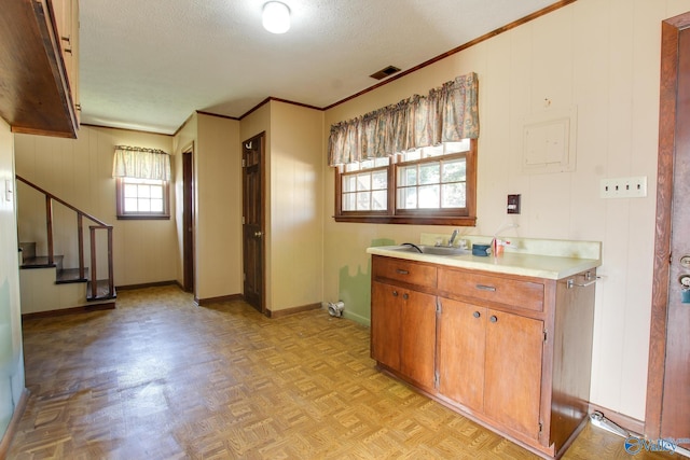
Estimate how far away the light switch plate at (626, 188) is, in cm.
180.3
